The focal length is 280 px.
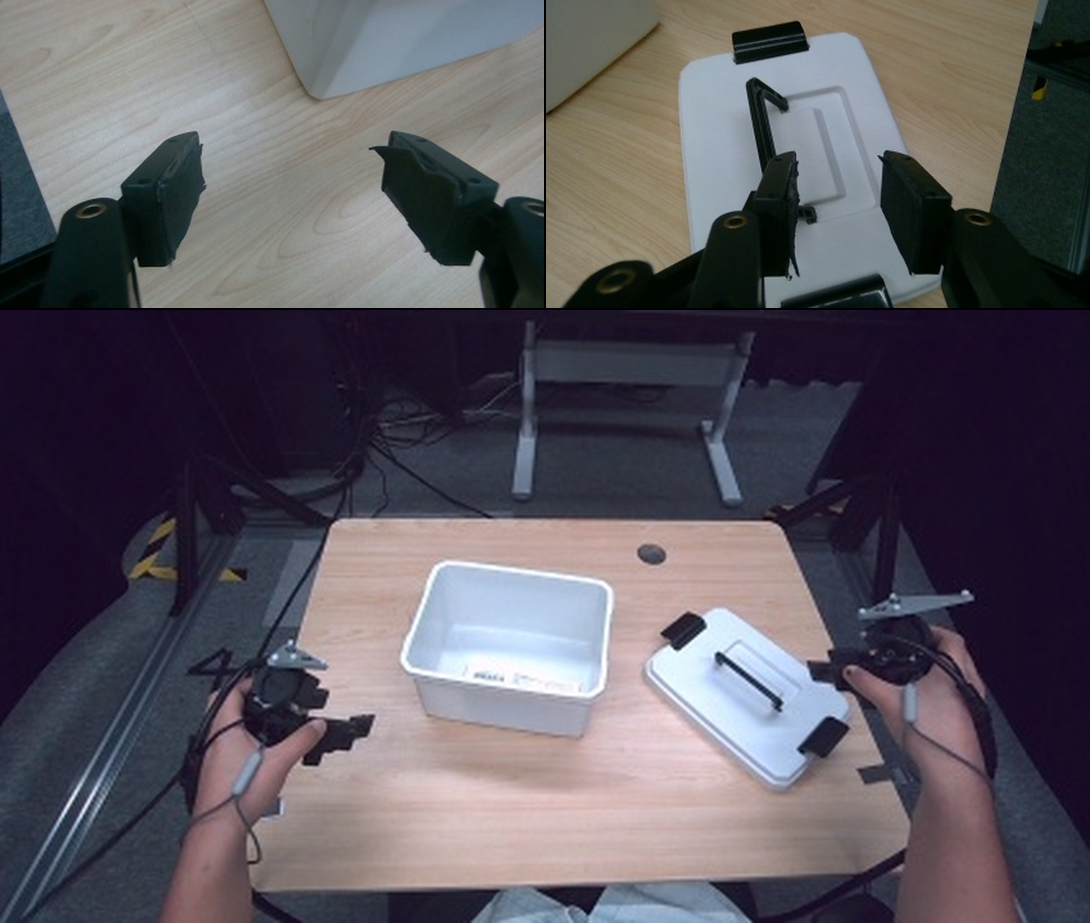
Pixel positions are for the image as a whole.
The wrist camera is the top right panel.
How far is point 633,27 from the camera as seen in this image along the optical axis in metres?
0.27

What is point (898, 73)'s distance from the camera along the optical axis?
0.926 feet

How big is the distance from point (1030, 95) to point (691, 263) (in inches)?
55.88

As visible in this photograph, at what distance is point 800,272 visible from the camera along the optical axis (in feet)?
0.66

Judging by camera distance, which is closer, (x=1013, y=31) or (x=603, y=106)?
(x=603, y=106)

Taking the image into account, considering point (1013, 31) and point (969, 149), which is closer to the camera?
point (969, 149)

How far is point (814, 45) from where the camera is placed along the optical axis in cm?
27.8

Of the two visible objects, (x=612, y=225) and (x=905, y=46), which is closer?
(x=612, y=225)

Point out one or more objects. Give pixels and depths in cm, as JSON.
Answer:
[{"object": "lid", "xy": [738, 167], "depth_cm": 22.8}]

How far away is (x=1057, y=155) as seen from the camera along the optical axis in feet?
3.41

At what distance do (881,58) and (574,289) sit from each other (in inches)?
12.88

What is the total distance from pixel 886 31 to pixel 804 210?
217 millimetres

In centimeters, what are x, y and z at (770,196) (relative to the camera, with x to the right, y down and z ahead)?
(-1.3, 1.2, 7.4)

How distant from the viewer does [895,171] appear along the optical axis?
88mm

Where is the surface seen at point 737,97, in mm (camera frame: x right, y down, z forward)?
(-73, -52, 254)

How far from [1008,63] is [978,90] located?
2.05 inches

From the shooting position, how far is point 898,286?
0.20m

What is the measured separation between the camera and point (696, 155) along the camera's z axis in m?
0.23
